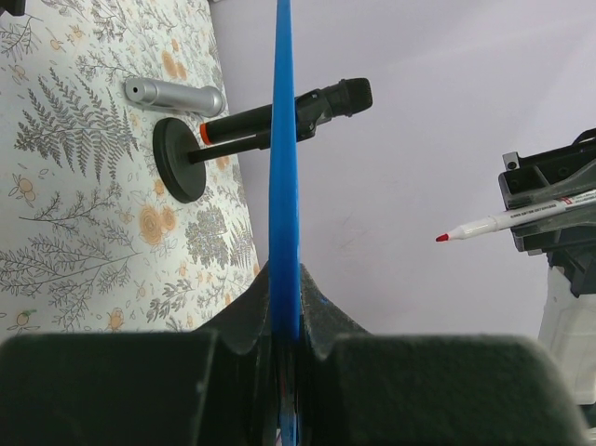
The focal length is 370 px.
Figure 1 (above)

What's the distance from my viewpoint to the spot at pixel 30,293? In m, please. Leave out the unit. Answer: 0.25
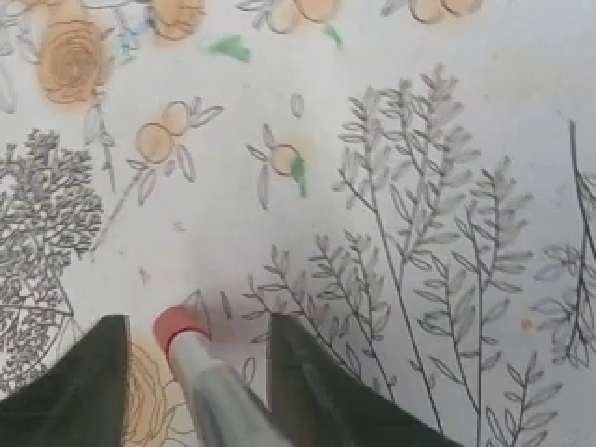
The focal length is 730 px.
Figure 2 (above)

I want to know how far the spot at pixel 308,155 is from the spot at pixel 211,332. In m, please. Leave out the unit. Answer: 0.06
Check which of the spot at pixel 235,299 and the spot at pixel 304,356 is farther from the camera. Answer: spot at pixel 235,299
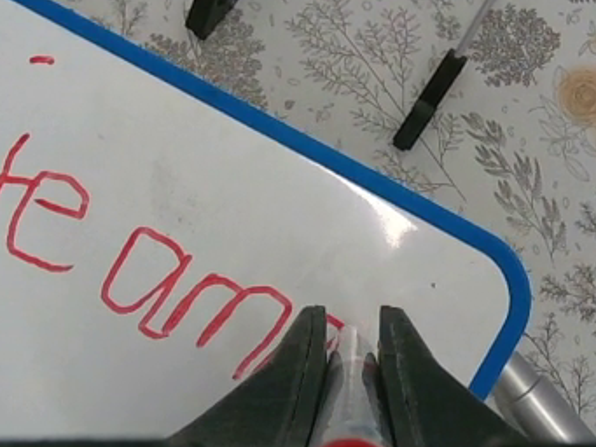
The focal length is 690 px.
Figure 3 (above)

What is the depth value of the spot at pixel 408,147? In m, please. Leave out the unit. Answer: 0.42
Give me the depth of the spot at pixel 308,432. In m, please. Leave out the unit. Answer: 0.09
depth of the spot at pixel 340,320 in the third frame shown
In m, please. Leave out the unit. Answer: 0.20
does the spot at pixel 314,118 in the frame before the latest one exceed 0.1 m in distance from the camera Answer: yes
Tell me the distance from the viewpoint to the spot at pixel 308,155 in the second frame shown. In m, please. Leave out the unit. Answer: 0.19
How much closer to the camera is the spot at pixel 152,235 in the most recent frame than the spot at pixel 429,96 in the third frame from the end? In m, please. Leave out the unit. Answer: 0.52
